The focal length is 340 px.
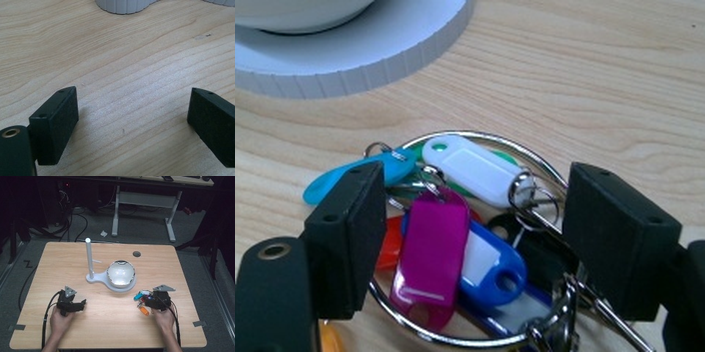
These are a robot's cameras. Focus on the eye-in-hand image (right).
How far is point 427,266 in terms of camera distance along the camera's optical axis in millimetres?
109

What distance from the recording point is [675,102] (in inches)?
6.67

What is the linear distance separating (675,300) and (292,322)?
6.9cm

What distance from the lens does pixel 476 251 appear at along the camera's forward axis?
11.4 cm

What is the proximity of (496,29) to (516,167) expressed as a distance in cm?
9.7

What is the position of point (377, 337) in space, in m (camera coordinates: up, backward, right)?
(-0.054, -0.113, -0.031)

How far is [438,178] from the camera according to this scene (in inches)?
4.90

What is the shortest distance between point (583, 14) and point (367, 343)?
0.649 feet

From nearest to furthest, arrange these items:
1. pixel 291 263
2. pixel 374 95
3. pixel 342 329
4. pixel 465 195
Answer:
pixel 291 263 < pixel 342 329 < pixel 465 195 < pixel 374 95

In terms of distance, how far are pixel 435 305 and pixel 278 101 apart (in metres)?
0.12

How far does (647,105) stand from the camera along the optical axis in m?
0.17

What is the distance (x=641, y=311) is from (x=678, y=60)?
157 mm

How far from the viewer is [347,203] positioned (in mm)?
73

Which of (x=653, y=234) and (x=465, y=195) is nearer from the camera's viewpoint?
(x=653, y=234)

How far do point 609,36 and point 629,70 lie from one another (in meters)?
0.03

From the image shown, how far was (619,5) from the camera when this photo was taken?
0.20 meters

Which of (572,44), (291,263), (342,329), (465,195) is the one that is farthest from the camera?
(572,44)

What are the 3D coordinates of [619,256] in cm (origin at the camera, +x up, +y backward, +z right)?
(-1.8, -7.6, 3.2)

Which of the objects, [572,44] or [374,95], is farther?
[572,44]

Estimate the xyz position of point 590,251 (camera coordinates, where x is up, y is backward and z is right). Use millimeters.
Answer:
(-19, -87, 30)

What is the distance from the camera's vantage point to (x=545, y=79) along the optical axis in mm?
173

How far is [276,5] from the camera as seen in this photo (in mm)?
123

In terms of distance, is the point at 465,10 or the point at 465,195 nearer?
the point at 465,195
